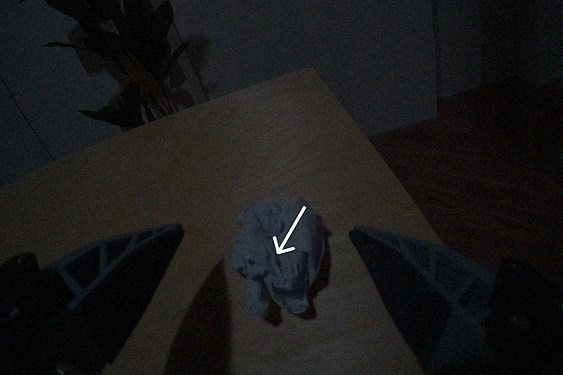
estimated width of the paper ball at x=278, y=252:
3.8 centimeters
